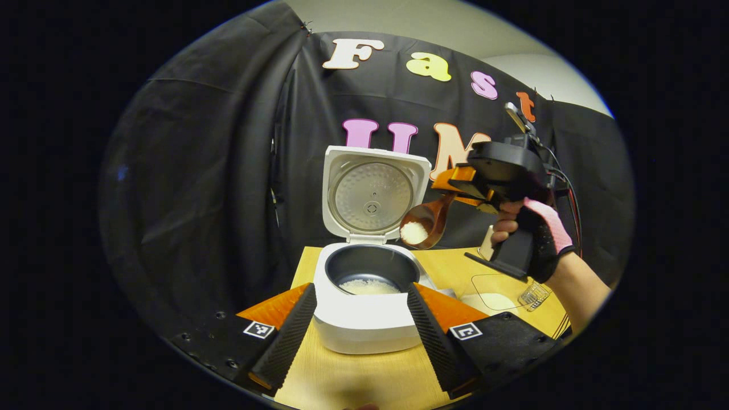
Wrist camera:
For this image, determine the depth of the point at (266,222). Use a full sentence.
From the viewpoint of this photo, the point at (266,222) is 63.5cm away.
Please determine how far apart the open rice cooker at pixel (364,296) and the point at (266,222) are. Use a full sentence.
The real-world distance between the open rice cooker at pixel (364,296) and the point at (266,222) is approximately 55.5cm.
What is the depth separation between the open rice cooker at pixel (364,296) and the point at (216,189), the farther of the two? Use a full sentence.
The depth gap between the open rice cooker at pixel (364,296) and the farther point at (216,189) is 12.6cm.
